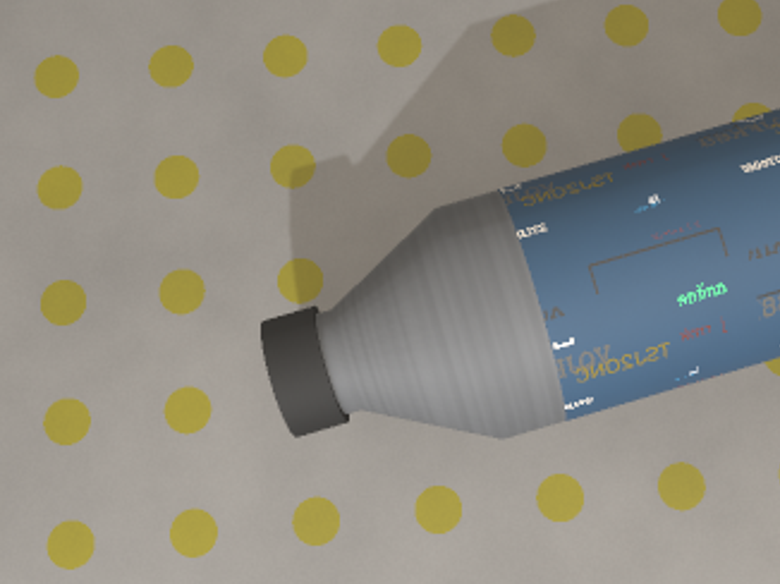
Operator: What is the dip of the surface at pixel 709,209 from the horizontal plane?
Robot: 11°.
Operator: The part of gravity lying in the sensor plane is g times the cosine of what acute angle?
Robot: 79°.
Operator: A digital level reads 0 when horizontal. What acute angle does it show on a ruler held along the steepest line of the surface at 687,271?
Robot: 12°.
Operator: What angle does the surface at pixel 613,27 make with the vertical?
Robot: 90°.
